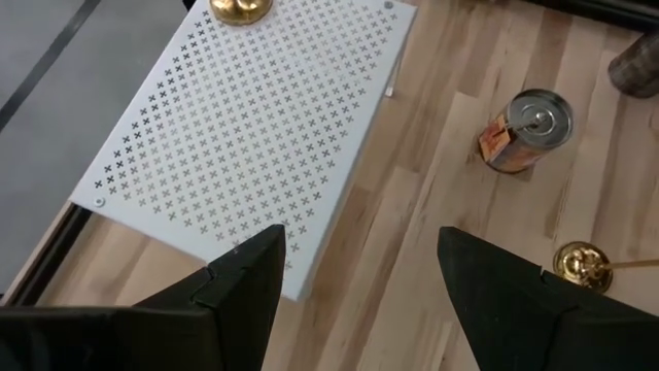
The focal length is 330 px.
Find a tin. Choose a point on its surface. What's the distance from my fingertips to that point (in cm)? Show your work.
Where the fingertips would meet: at (362, 246), depth: about 11.0 cm
Tin: at (529, 129), depth: about 38.3 cm
Ahead = object depth - fingertip depth = 38.3 - 11.0 = 27.3 cm
Right of the fingertips: about 21.9 cm
Down from the fingertips: about -8.7 cm
Total distance = sqrt(ahead^2 + right^2 + down^2) = sqrt(27.3^2 + 21.9^2 + (-8.7)^2) = 36.1 cm
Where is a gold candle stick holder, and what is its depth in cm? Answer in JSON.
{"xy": [584, 267], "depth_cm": 40.5}
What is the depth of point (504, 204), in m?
0.444
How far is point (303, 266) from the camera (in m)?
0.278
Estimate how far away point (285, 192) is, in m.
0.298
